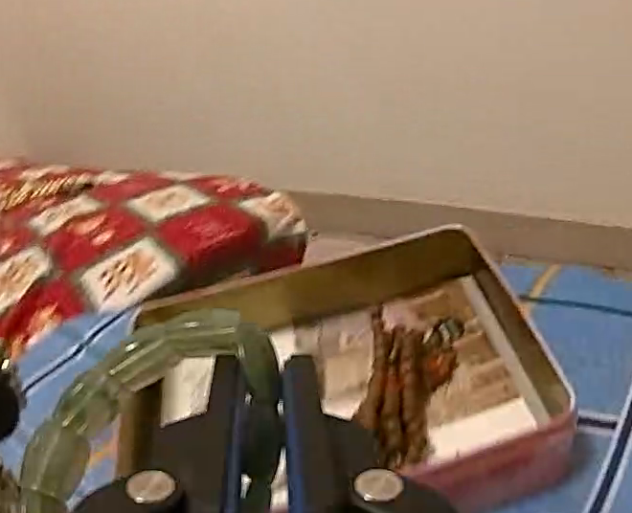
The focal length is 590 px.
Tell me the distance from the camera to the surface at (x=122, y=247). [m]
about 0.52 m

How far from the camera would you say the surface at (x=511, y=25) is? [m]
about 1.11 m

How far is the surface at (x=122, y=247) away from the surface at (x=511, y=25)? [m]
about 0.96 m

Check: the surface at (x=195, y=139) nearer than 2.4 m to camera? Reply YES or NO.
YES

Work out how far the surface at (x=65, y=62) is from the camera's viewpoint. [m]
about 1.82 m

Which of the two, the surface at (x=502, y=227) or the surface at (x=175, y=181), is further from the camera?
the surface at (x=502, y=227)

